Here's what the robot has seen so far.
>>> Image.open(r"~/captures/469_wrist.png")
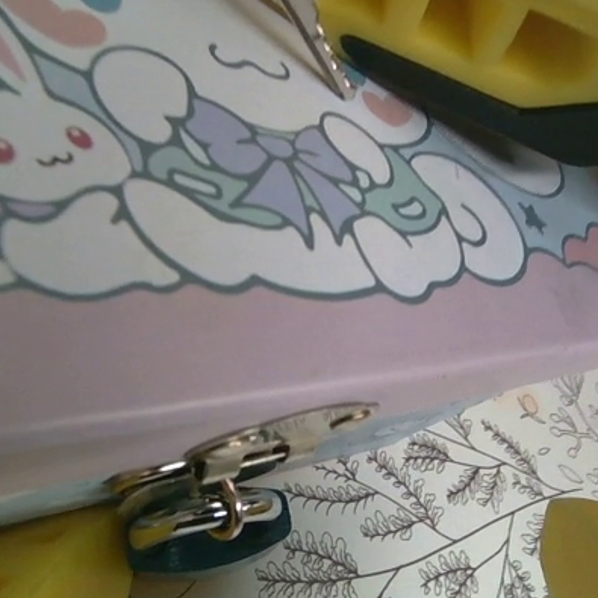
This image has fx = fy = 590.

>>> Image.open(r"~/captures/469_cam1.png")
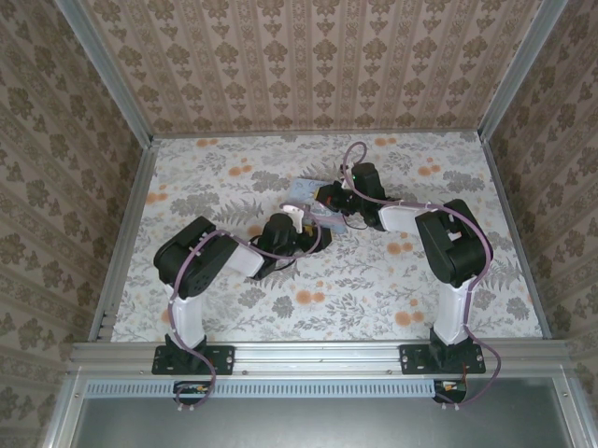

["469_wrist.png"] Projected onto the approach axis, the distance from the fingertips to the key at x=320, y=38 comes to 0.9 centimetres.
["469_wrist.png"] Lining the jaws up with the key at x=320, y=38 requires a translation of 0.2 centimetres to the left and 7.0 centimetres up.
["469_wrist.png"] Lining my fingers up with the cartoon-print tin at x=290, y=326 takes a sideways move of 0.5 centimetres to the left.
